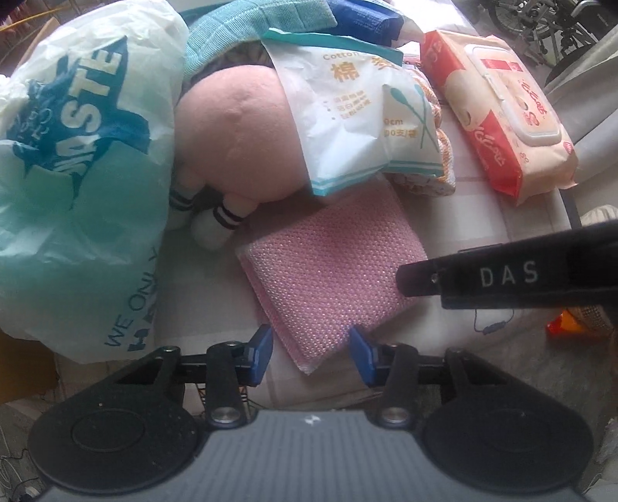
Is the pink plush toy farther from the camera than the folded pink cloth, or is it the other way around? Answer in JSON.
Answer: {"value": "folded pink cloth"}
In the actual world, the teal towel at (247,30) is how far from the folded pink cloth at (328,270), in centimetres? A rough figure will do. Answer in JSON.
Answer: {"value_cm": 17}
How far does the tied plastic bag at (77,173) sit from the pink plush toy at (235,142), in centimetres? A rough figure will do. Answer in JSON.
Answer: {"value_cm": 9}
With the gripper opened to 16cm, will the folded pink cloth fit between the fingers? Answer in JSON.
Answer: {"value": true}
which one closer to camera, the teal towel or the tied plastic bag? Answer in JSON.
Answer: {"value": "tied plastic bag"}
